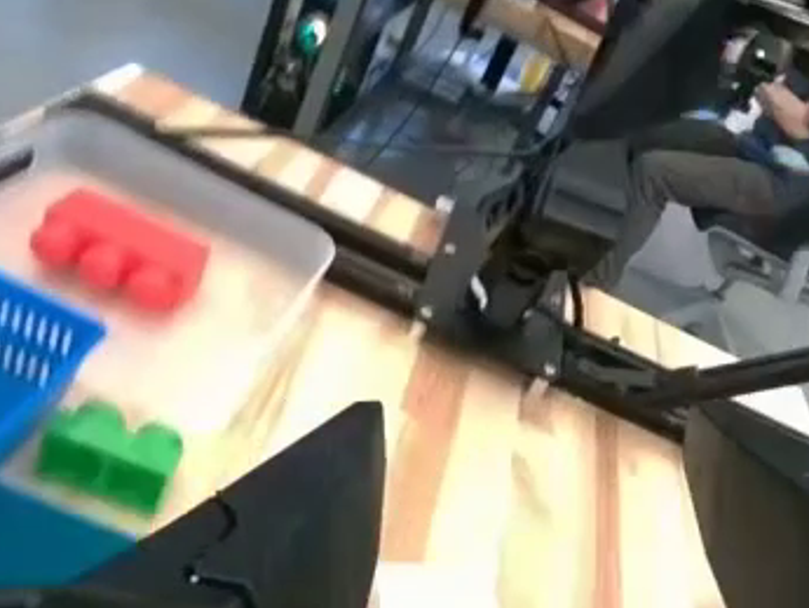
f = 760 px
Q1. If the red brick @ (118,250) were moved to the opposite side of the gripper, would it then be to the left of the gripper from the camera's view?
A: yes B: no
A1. B

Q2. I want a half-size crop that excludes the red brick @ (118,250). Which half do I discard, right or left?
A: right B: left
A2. B

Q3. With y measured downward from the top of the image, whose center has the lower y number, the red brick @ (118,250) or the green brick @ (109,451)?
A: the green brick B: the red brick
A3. B

